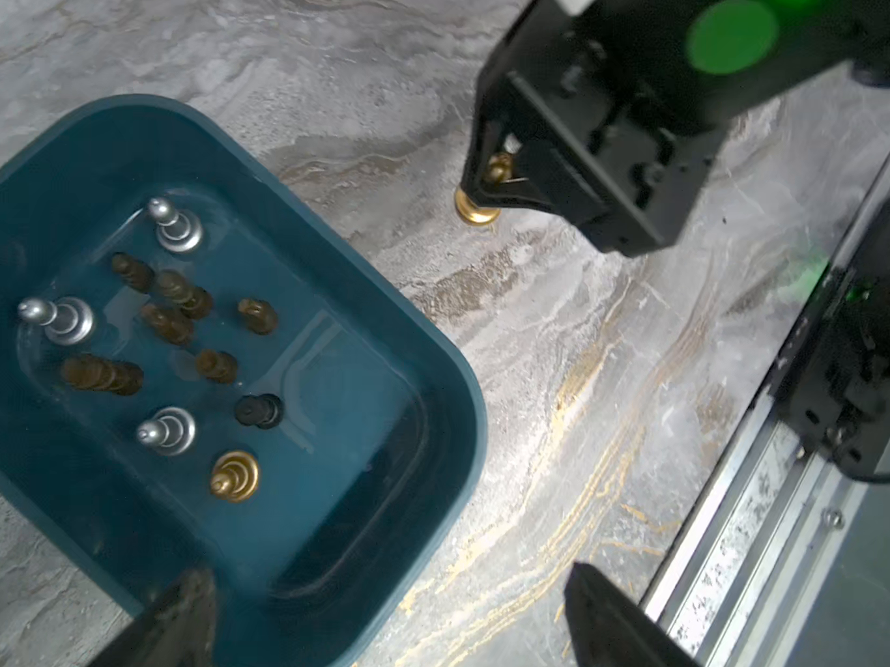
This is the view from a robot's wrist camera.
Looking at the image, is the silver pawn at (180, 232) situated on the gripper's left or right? left
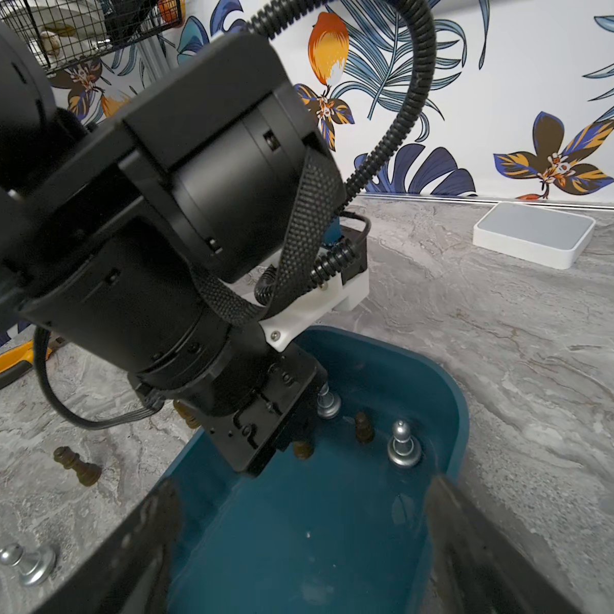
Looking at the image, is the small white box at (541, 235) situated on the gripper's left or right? right
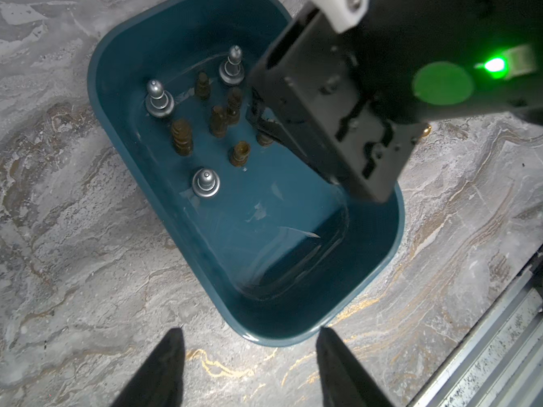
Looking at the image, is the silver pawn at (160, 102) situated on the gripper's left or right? left
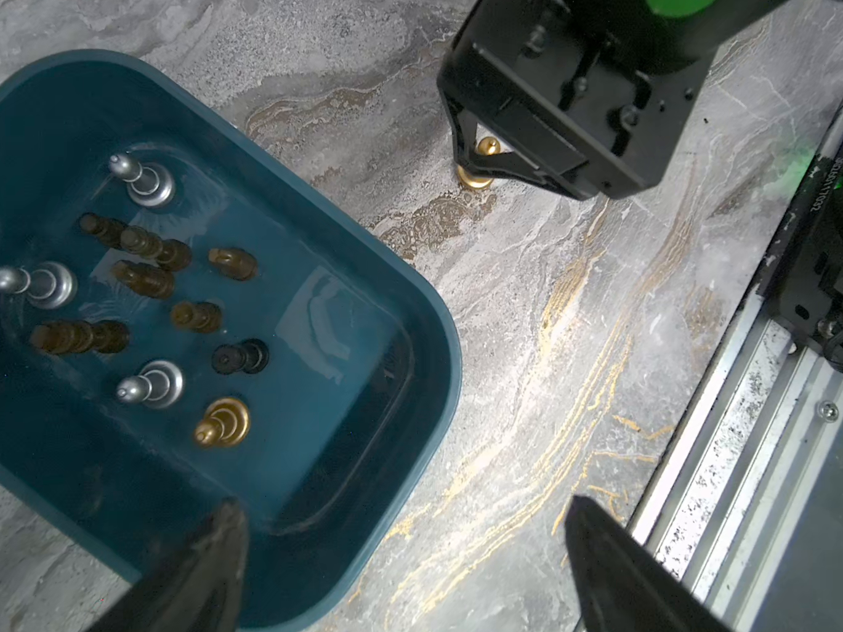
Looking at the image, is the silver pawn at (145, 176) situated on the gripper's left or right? left
